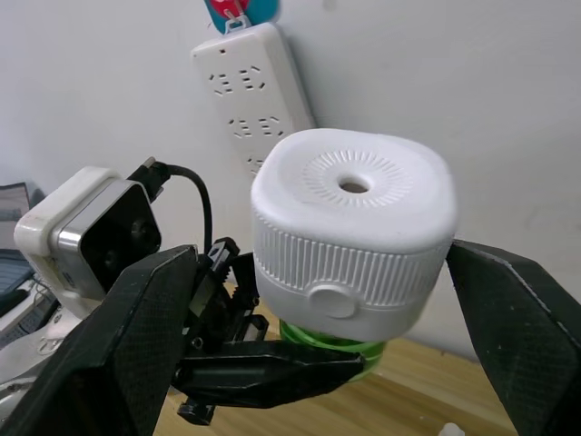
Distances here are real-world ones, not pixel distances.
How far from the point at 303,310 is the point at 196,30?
0.293 metres

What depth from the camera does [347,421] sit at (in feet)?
1.200

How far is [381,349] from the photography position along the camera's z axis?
11.8 centimetres

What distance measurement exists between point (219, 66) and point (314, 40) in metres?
0.075

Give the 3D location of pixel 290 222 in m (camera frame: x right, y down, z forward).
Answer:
(0.000, 0.001, 0.086)

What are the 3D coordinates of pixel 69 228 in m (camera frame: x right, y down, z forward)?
(-0.082, 0.004, 0.129)

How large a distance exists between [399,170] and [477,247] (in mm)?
29

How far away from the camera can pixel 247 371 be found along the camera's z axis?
13.0 cm

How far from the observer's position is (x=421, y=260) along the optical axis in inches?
3.32

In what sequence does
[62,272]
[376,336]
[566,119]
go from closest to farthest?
[376,336], [62,272], [566,119]

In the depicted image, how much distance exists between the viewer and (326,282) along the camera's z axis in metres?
0.090

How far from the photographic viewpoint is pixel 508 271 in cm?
7.3

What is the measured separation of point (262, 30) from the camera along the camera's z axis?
24.4cm

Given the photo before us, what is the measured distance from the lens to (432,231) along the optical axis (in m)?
0.083

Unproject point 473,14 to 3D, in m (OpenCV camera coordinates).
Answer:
(0.103, -0.115, 0.197)

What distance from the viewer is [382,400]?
36.9 cm

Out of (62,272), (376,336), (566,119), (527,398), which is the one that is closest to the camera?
(527,398)

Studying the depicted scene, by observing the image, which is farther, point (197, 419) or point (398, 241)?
point (197, 419)

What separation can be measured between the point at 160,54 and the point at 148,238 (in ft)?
0.846

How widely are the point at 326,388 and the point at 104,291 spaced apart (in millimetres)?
93

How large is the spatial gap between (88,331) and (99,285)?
0.085m

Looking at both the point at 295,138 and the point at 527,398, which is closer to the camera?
the point at 527,398

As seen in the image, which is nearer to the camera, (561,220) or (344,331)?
(344,331)
